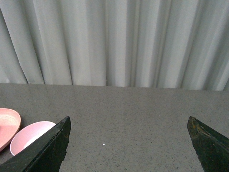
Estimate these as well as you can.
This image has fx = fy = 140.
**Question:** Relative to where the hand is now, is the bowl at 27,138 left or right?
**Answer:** left

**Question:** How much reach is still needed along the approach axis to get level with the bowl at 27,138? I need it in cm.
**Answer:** 20.4

